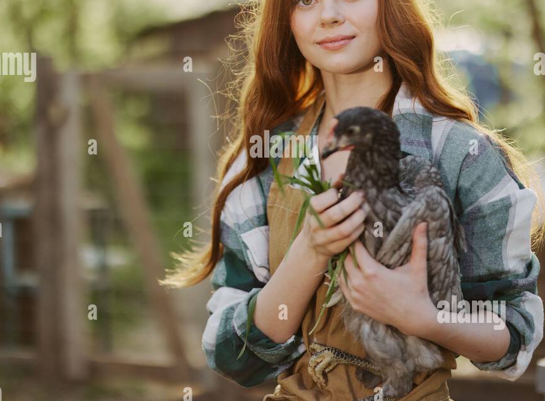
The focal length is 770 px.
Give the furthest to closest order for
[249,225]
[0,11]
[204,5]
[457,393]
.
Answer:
[204,5] > [0,11] > [457,393] > [249,225]

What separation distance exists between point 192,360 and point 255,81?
4141mm

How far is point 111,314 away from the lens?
673 cm

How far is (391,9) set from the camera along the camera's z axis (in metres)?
1.90

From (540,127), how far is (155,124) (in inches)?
203

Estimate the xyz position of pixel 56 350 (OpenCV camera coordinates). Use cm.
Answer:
(-157, 109, 564)

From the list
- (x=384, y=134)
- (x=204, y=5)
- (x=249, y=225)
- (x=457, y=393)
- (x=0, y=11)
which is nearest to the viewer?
(x=384, y=134)

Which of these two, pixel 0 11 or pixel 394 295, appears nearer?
pixel 394 295

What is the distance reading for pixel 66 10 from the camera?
747 centimetres

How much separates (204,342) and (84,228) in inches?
153

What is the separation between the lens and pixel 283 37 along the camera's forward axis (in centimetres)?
206

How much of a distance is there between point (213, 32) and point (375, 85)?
174 inches

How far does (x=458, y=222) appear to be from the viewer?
1.83 metres

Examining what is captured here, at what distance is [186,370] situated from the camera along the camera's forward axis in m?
5.30

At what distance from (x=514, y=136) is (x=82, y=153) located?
3.33 m

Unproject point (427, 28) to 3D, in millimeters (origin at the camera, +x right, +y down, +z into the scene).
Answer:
(395, -438, 1942)

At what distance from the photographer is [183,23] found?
6.80 meters

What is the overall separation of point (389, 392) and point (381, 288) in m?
0.28

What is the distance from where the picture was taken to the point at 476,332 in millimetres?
1762

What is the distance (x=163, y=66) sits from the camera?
20.7ft

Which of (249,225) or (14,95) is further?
(14,95)

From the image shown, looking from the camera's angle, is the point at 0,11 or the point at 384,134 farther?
the point at 0,11

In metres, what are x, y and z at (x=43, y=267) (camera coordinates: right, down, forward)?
(-1.66, 0.48, 5.60)
